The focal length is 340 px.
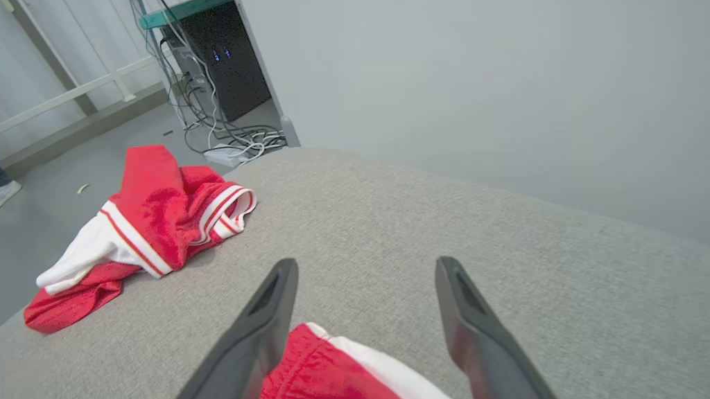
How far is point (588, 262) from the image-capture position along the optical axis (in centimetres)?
22.3

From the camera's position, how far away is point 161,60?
1.543m

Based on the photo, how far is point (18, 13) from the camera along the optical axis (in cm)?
174.9

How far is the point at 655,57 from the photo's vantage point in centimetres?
37.4

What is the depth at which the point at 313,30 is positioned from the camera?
70.0 centimetres

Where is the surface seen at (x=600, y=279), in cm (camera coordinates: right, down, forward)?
(15.6, 5.1, 20.9)

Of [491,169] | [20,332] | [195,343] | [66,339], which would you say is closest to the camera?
[195,343]

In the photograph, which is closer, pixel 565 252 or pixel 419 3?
pixel 565 252

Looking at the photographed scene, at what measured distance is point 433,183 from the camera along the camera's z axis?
36.0cm

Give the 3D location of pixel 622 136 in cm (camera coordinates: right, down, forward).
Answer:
(34.1, -8.1, 43.5)

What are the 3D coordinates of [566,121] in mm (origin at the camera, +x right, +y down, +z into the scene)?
(289, -107, 474)

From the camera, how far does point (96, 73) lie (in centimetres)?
205.4

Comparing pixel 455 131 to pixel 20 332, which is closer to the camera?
pixel 20 332

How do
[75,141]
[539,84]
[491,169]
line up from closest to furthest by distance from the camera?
[539,84] < [491,169] < [75,141]

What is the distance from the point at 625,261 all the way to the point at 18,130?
2615mm

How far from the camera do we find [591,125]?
455mm

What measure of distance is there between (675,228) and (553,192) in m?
0.162

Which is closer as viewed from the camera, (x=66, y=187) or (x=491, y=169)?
(x=491, y=169)

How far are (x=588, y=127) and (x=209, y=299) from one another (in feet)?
1.639

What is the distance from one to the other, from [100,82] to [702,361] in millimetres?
2626

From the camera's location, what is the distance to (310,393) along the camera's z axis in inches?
5.38

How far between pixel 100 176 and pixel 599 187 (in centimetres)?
182.5

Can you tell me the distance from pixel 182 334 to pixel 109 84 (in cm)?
244.0
